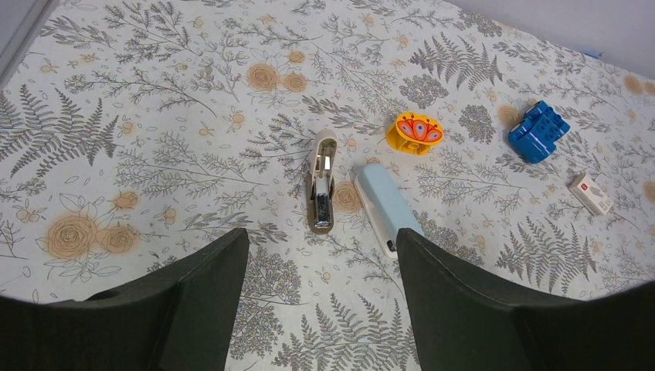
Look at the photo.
line length the spot at pixel <128, 60> to the spot at pixel <266, 331> (m): 0.34
the spot at pixel <590, 47> vs the spot at pixel <25, 145> nearer: spot at pixel <25, 145>
dist the spot at pixel <25, 145> to the spot at pixel <425, 163> (m): 0.44
distance camera to the spot at pixel <125, 270> (m): 0.32
sensor-to-spot at pixel <425, 163> distance (m): 0.43
deeper object, the spot at pixel <128, 60> vs the spot at pixel <266, 331>: spot at pixel <128, 60>
depth of the spot at pixel <304, 236> (m): 0.37
